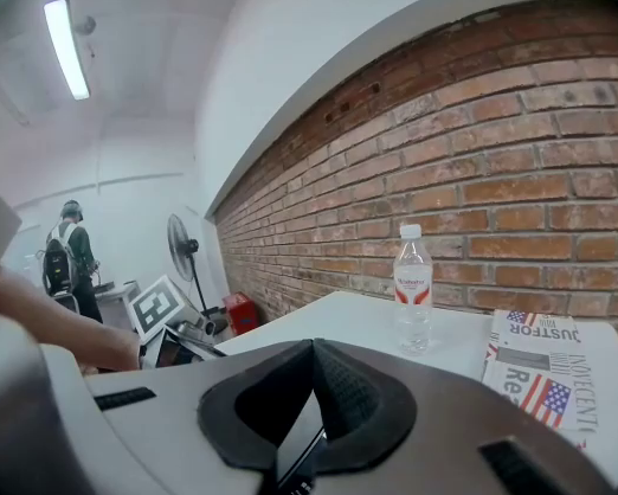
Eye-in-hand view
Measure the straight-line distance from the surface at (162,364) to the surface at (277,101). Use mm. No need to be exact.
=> 758mm
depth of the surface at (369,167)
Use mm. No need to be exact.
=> 484mm
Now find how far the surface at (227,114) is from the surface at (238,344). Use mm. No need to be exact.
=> 1291mm
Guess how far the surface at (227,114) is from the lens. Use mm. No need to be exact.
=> 959mm
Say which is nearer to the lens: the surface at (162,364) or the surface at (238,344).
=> The surface at (162,364)
